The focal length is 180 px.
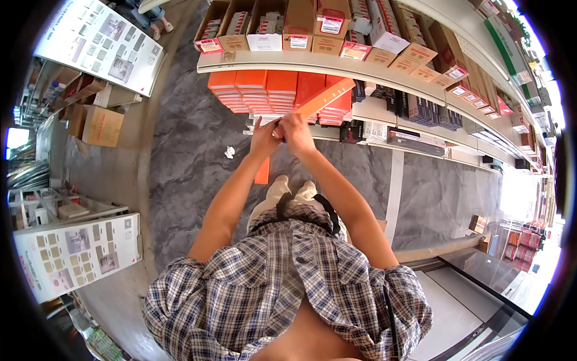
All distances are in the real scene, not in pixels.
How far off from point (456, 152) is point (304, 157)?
201.7 cm

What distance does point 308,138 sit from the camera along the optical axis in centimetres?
47.8

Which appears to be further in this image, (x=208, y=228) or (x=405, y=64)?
(x=405, y=64)

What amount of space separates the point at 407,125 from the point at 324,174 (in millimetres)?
805

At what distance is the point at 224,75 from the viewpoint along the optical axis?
54.8 centimetres

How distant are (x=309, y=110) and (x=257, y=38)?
26.3cm

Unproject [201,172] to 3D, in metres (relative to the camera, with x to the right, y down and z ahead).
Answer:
(-0.736, -0.017, 1.441)

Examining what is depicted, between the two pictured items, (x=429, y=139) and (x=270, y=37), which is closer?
(x=270, y=37)

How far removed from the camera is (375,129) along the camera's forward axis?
44.61 inches

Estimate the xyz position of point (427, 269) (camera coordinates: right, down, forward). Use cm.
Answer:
(149.6, 102.7, 135.4)

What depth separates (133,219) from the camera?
1426 millimetres

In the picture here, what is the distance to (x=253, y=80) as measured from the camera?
0.56 m

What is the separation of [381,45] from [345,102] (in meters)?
0.30

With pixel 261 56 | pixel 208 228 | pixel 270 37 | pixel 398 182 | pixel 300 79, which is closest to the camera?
pixel 208 228

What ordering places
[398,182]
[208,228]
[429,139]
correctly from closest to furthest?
[208,228], [429,139], [398,182]

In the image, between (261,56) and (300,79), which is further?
(300,79)

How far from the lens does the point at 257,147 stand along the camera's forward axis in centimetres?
49.9

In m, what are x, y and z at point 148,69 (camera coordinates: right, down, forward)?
(-1.527, -1.142, 1.340)

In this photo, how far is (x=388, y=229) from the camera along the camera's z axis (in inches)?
58.59

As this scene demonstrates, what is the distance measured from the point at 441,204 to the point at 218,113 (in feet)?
8.21

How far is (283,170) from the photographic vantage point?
148.3cm

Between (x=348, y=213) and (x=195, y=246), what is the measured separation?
0.33 metres

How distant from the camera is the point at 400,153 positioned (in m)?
1.46
